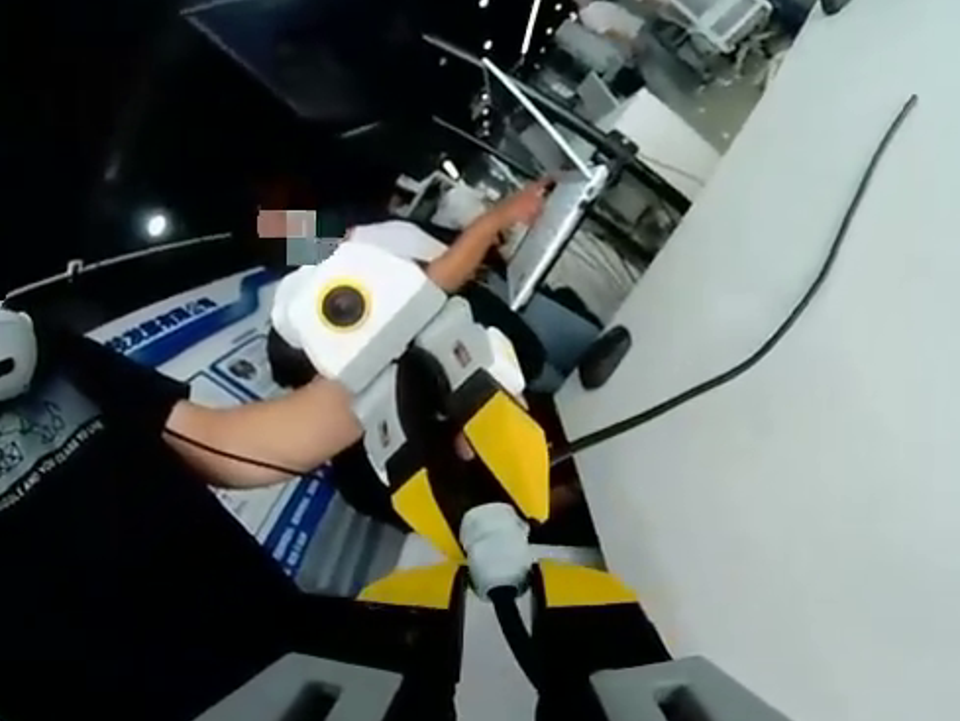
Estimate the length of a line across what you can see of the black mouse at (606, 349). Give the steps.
Actual size ≈ 9.2 cm
Opposite edges: (583, 384), (623, 327)
Apparent size = sqrt((623 - 583)^2 + (384 - 327)^2) = 70 px
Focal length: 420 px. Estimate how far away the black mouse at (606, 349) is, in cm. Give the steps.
Depth = focal length * actual size / apparent size = 420 * 9.2 / 70 = 55.2 cm
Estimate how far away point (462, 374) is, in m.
0.190
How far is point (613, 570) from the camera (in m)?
0.322
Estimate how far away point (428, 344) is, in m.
0.212
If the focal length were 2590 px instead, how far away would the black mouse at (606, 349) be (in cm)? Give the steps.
Depth = focal length * actual size / apparent size = 2590 * 9.2 / 70 = 340.4 cm
